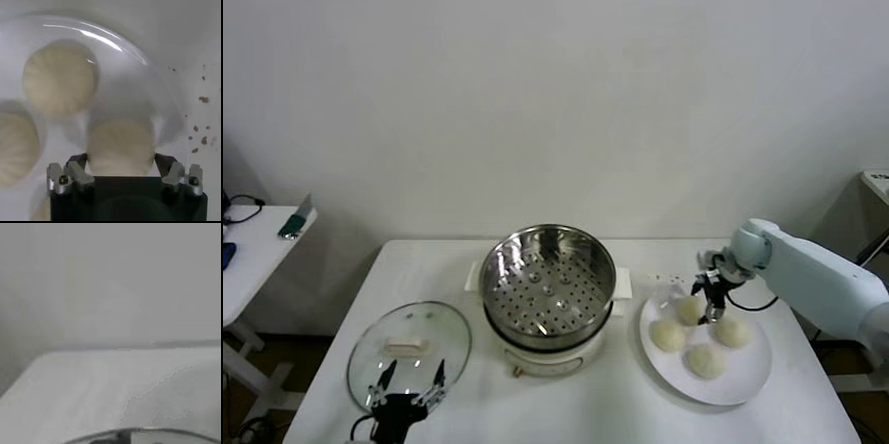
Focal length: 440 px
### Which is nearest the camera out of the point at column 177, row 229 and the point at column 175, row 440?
point at column 175, row 440

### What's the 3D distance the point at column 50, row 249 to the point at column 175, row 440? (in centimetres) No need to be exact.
37

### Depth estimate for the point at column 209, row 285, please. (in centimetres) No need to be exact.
66

